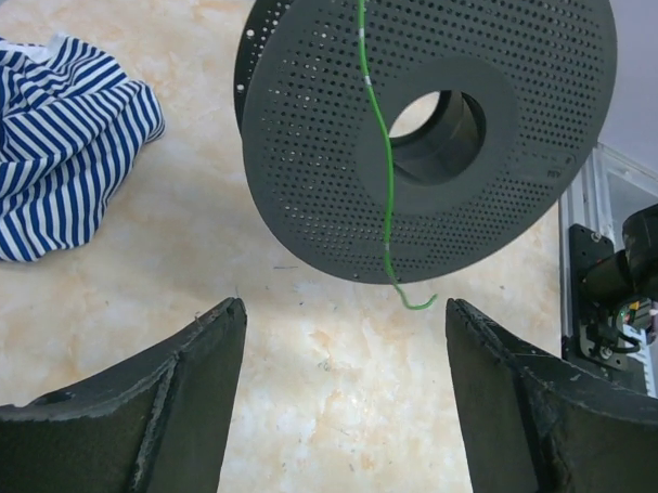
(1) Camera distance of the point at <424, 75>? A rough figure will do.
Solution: Approximately 8 in
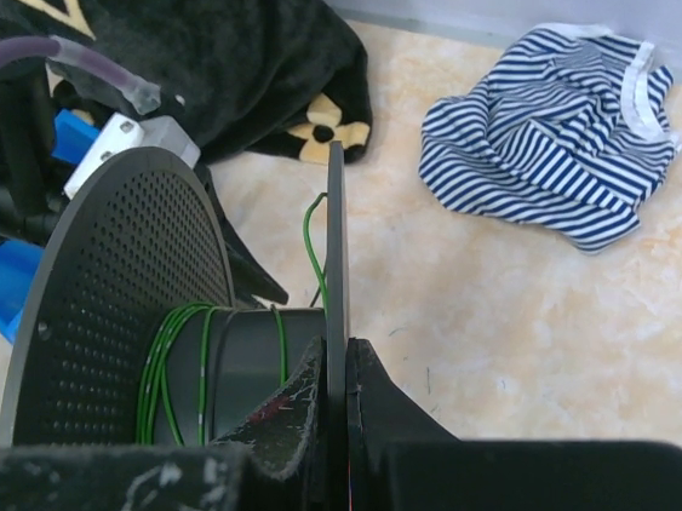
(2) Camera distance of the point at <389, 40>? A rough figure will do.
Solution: Approximately 25 in
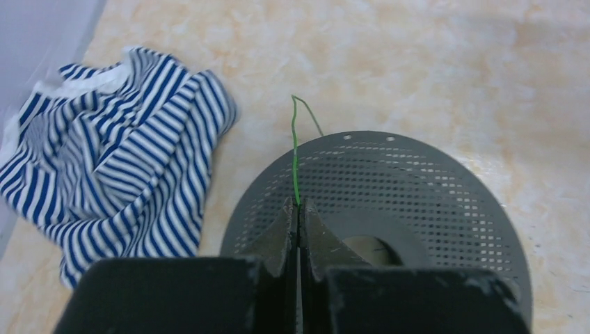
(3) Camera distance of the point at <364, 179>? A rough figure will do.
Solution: Approximately 8 in
